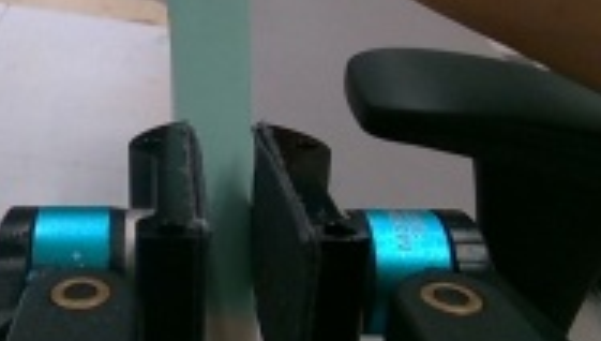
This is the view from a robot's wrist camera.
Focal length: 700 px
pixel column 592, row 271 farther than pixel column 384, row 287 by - 369 millimetres.
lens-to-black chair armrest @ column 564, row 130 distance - 392 millimetres.
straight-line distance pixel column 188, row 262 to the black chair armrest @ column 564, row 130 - 348 millimetres.
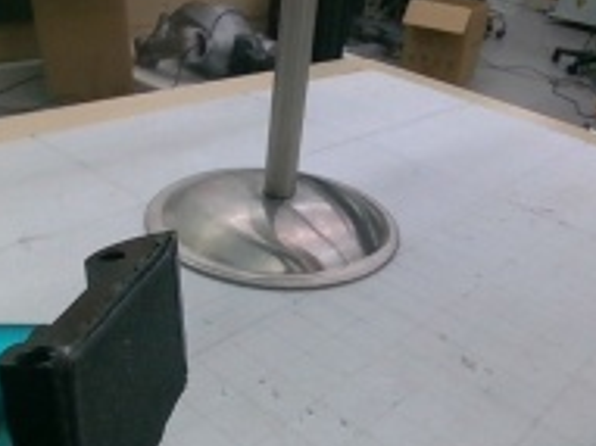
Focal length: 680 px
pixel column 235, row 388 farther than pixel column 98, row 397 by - 202 millimetres.
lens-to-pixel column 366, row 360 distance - 300 millimetres.
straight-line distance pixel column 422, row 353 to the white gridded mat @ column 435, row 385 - 21 millimetres.
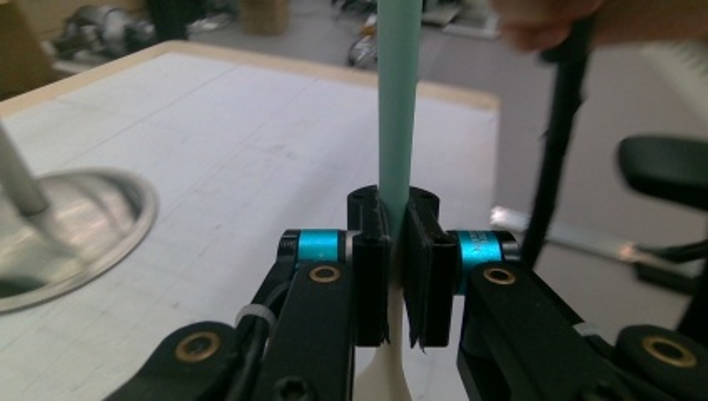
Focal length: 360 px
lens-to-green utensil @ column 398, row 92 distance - 79 millimetres.
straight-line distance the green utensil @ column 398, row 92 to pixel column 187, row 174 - 292 millimetres.
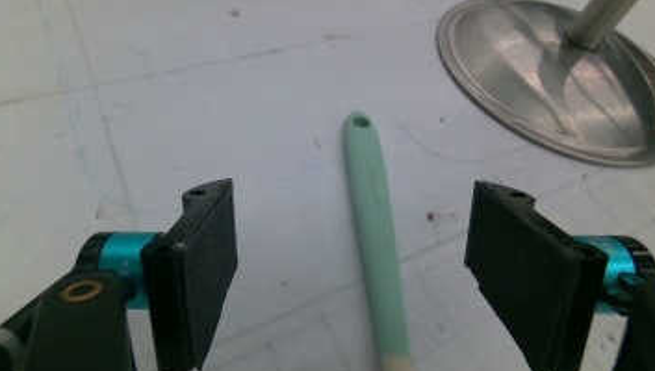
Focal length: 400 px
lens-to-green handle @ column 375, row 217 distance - 155 millimetres.
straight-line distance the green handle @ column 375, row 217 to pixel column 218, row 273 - 82 millimetres.
